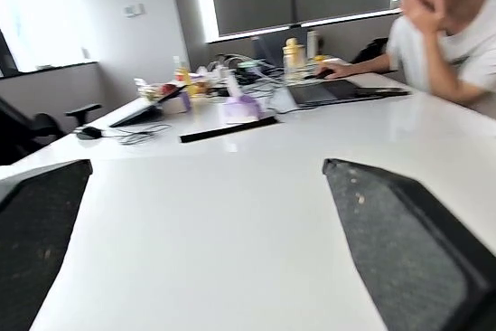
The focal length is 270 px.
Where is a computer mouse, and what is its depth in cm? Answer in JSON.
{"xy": [87, 133], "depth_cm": 84.3}
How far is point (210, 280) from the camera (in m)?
0.289
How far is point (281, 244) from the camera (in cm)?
32.0
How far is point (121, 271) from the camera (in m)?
0.320
